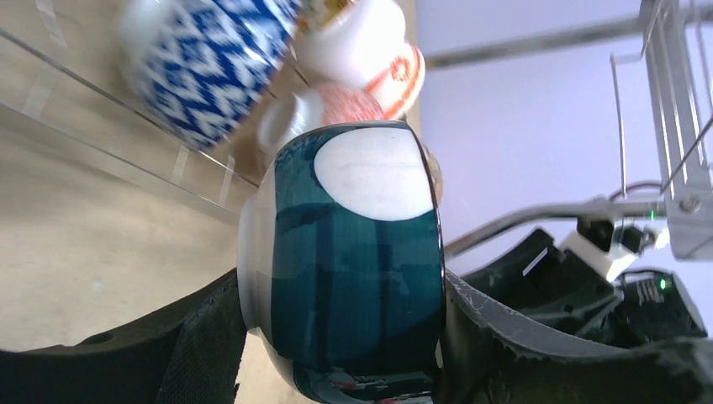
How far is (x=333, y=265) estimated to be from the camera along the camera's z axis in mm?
103

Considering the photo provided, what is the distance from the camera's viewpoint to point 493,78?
776 mm

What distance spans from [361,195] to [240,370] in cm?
29.6

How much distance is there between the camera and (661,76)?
30.7 cm

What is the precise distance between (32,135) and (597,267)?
42.3cm

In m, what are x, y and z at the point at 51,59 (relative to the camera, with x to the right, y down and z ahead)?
(-0.179, -0.084, 0.206)

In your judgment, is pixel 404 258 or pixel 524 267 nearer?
pixel 404 258

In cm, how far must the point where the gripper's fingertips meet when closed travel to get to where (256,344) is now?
25.1

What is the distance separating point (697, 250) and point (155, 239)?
0.395 metres

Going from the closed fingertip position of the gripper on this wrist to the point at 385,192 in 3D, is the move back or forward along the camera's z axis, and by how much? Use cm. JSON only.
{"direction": "back", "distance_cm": 3.9}

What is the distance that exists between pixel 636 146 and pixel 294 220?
2.604 ft

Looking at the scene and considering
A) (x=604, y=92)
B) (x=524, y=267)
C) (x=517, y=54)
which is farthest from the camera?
(x=604, y=92)

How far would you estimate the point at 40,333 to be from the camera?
0.656 ft

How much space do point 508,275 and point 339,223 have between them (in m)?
0.303

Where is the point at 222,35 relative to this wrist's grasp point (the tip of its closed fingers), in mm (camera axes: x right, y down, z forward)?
(-55, -101, 12)

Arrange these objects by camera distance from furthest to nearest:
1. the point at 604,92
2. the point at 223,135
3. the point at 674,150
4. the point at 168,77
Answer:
the point at 604,92
the point at 674,150
the point at 223,135
the point at 168,77

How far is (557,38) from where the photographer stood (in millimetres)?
377

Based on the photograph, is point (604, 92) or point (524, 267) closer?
point (524, 267)

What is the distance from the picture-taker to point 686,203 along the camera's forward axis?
0.273 metres

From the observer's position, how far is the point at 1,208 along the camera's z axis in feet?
0.610

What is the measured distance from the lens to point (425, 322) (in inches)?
4.04

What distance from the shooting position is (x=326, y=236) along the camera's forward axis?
0.105 metres

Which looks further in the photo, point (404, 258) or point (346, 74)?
point (346, 74)

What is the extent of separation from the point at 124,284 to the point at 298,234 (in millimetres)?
199

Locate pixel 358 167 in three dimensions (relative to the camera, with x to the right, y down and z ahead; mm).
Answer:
(-1, -12, 113)

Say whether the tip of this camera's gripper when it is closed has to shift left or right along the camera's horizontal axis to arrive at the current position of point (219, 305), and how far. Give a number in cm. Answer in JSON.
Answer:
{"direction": "left", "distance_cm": 3.5}

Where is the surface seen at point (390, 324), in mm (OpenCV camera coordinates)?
(8, 33, 101)
